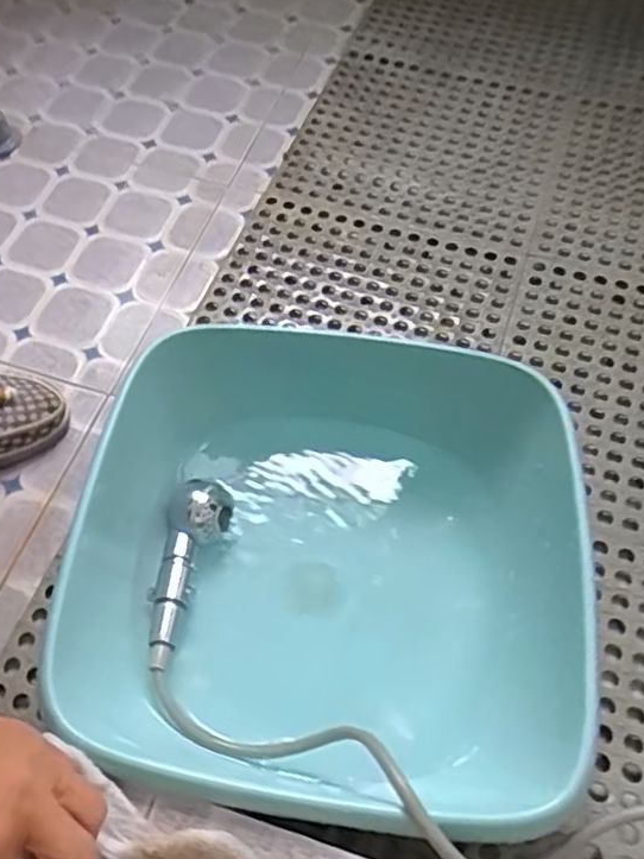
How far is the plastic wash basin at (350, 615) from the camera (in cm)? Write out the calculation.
Opposite edges: (49, 604), (596, 604)
True size ≈ 38.8 cm
Size in pixels = 596 - 49 = 547 px
Focal length ≈ 750 px
Depth = focal length × true size / size in pixels = 750 × 38.8 / 547 = 53.2 cm
